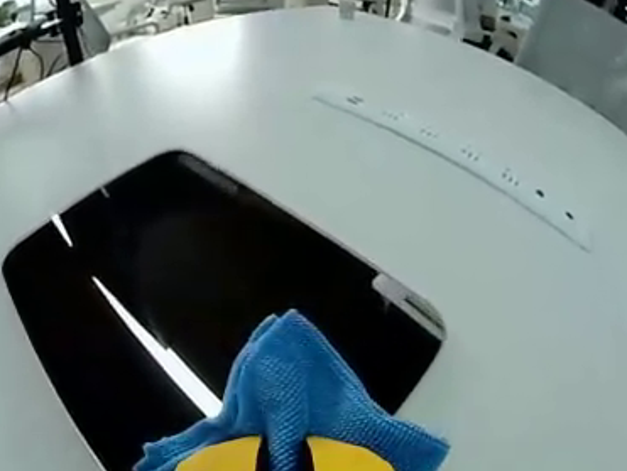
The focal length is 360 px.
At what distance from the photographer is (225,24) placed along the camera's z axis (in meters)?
0.639

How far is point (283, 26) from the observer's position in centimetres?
62.8

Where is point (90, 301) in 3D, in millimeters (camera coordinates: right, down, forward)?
(-117, 33, 160)

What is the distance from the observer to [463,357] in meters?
0.163

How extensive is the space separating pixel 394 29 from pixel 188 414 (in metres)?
0.832

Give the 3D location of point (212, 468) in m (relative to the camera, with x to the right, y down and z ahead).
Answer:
(-0.025, 0.062, 0.077)

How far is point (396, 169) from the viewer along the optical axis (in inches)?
10.69

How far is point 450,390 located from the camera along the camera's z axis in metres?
0.150

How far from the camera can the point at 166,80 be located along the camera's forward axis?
15.43 inches

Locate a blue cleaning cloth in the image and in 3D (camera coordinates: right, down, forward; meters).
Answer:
[296,399], at (-0.005, 0.055, 0.111)

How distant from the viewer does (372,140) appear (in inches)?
11.81

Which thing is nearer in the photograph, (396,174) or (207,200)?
(207,200)

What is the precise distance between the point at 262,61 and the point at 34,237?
367 millimetres

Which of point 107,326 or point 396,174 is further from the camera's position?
point 396,174

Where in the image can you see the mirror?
(195, 289)

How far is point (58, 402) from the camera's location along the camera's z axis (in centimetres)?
12.2

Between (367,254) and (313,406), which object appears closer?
(313,406)

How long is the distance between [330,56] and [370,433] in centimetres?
49.6

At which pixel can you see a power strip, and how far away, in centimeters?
(457,154), 30.2 centimeters

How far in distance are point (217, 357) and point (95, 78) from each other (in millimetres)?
488
